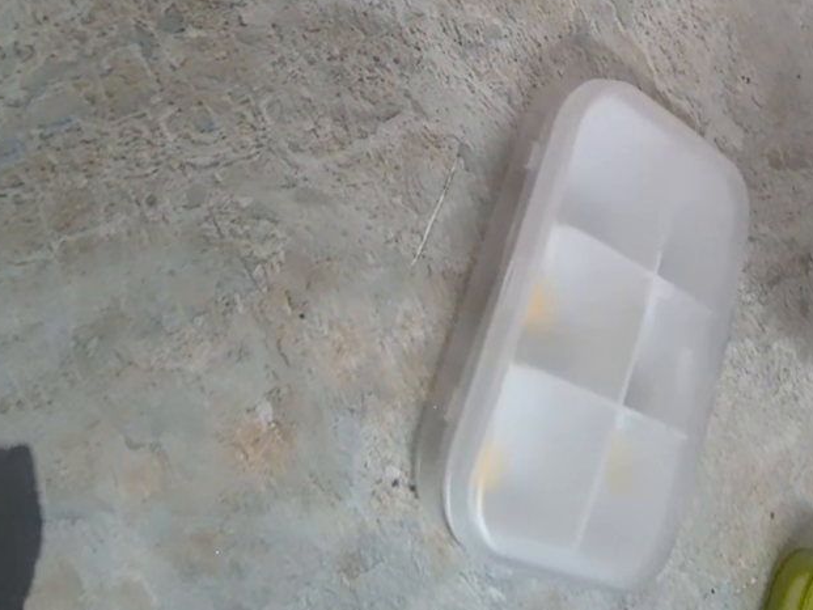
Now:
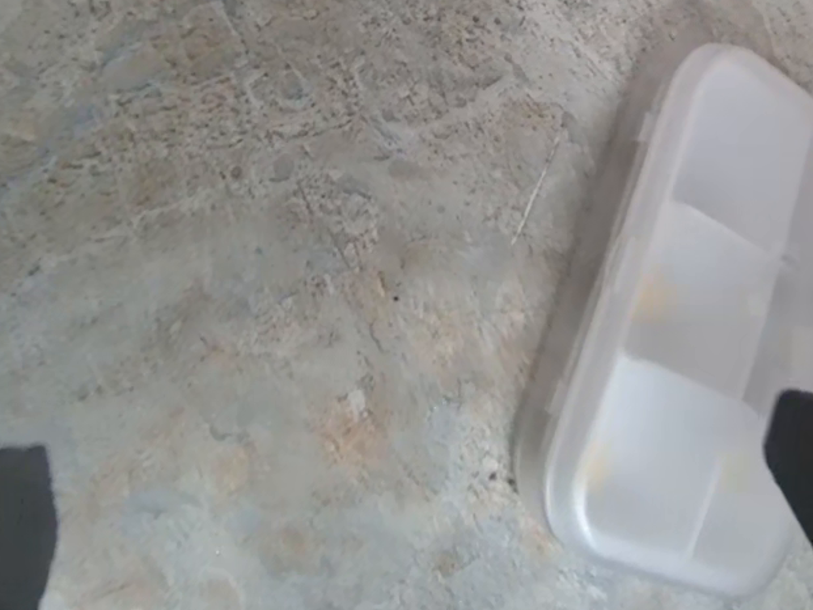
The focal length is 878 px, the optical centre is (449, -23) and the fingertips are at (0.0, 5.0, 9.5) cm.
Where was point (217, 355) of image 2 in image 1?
[132, 370]
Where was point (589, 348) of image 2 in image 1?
[483, 360]
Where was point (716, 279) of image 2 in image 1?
[600, 295]
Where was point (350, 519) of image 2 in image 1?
[258, 524]
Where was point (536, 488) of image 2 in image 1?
[436, 494]
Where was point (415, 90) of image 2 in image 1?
[319, 124]
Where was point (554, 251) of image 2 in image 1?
[451, 272]
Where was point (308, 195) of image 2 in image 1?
[218, 221]
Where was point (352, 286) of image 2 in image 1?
[261, 304]
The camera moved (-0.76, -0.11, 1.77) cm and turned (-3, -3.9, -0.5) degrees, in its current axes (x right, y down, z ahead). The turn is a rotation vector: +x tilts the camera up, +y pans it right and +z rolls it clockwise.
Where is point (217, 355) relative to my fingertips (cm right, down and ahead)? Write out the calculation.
Same point in image 1: (132, 370)
Lens distortion: small
Corrected for the turn = (132, 370) rotated by (3, 3.9, 0.5) degrees = (201, 306)
Shift in y = 306 - 355 = -49 px
Pixels from centre = 306 - (-23) = 329 px
Depth = (focal length * move down - pixels from centre * move ahead) / shift = (878 * (-0.11) - 329 * 1.77) / (-49) = (-96.58 - 582.33) / (-49) = -678.91 / (-49) = 13.9 cm
Right of the camera: about -3.6 cm
Down from the camera: about 5.6 cm
Offset = (right, down, depth) - fingertips = (-3.6, 5.6, 13.9) - (0.0, 5.0, 9.5) = (-3.6, 0.6, 4.4) cm
If I closed now, would that point be between the fingertips? no
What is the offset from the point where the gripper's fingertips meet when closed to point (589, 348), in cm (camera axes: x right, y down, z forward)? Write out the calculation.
Same point in image 1: (483, 360)
Lens distortion: small
Corrected for the turn = (483, 360) rotated by (3, 3.9, 0.5) degrees = (539, 309)
Shift in x = 539 - 589 = -50 px
Pixels from centre = 539 - 449 = 90 px
Depth = (focal length * move right - pixels from centre * move ahead) / shift = (878 * (-0.76) - 90 * 1.77) / (-50) = (-667.28 - 159.3) / (-50) = -826.58 / (-50) = 16.5 cm
Right of the camera: about 2.6 cm
Down from the camera: about 6.5 cm
Offset = (right, down, depth) - fingertips = (2.6, 6.5, 16.5) - (0.0, 5.0, 9.5) = (2.6, 1.5, 7.0) cm
If I closed now, would that point be between the fingertips? no
